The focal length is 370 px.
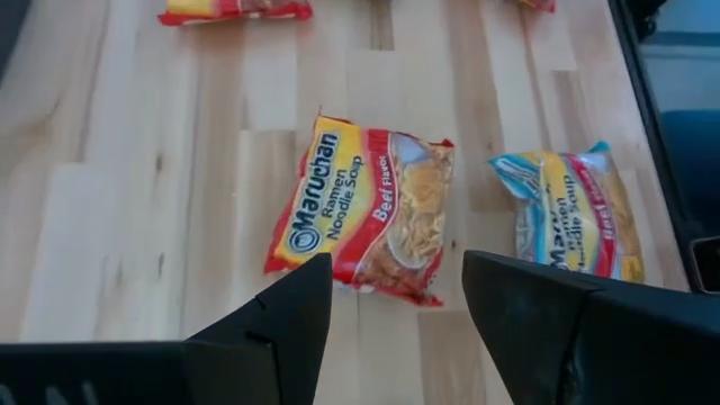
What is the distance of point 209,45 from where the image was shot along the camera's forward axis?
310mm

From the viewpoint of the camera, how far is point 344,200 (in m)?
0.250

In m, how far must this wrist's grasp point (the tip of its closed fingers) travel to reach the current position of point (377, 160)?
0.162

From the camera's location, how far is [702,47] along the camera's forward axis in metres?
0.380

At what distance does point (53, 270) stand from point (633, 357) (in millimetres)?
318

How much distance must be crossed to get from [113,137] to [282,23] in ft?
0.562

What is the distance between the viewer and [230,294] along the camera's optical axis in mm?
255

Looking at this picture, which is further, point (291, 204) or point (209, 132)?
point (209, 132)

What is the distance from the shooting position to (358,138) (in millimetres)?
267

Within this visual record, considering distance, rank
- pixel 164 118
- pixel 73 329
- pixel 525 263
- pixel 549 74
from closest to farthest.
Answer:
pixel 525 263
pixel 73 329
pixel 164 118
pixel 549 74

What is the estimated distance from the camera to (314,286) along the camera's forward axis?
0.266 feet

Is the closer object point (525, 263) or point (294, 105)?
point (525, 263)

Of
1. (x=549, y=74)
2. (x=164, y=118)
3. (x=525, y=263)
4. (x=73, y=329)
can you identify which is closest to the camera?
(x=525, y=263)

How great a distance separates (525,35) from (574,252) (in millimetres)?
232

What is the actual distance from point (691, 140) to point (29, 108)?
569 millimetres

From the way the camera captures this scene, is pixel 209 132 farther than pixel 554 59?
No

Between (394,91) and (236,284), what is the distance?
0.670ft

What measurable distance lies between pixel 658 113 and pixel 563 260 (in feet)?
0.733

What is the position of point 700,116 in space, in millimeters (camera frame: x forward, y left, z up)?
(350, -327, 87)

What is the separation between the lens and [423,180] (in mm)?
262

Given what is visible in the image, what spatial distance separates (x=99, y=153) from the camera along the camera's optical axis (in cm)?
27.3

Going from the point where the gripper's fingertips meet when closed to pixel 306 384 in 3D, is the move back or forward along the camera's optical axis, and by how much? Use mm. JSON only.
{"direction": "back", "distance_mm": 32}

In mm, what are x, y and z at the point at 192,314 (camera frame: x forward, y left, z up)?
(248, 117, -74)

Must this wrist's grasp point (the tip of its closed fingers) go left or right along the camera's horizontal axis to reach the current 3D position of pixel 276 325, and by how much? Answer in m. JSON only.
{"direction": "left", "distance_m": 0.025}

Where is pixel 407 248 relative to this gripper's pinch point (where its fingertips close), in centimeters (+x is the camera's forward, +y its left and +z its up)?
(13.7, -2.0, -0.9)

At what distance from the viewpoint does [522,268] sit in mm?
81

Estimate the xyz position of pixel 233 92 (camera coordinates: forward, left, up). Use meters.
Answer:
(0.300, 0.107, 0.094)
